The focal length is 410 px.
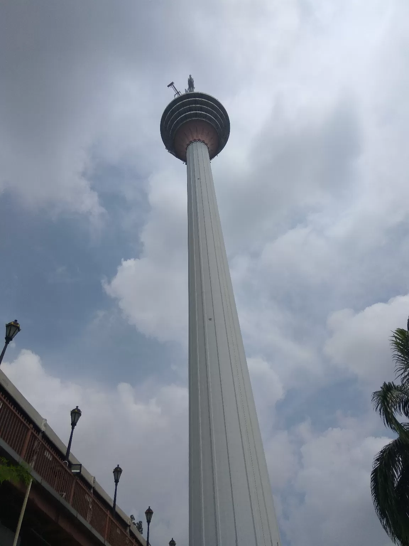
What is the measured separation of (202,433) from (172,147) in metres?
31.3

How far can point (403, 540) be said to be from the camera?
14.9m

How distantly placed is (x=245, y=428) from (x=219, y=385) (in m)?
2.38

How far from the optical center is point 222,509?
1603 centimetres

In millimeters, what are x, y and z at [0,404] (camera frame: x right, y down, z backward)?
(-5254, 3385, -10570)

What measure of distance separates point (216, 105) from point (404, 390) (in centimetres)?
3481

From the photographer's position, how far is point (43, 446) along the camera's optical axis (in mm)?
11812

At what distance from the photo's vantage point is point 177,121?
134ft

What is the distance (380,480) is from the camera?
1568cm

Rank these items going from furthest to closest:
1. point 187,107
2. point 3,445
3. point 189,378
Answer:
point 187,107
point 189,378
point 3,445

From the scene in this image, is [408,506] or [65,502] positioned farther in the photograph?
[408,506]

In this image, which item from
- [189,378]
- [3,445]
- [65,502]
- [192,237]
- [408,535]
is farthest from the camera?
[192,237]

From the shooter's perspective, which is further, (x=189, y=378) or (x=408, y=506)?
(x=189, y=378)

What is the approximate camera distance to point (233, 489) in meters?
16.5

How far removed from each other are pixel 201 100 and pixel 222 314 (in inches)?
1045

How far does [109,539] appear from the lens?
48.4ft

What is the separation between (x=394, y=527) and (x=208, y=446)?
761cm

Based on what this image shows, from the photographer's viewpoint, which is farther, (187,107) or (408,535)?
(187,107)

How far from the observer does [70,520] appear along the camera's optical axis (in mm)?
12773

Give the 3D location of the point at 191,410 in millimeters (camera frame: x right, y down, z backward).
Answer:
(-635, 6726, -20078)

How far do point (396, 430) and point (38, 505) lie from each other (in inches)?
482

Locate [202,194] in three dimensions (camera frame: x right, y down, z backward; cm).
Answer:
(-18, -614, -3197)

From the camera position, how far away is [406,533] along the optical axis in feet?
48.4
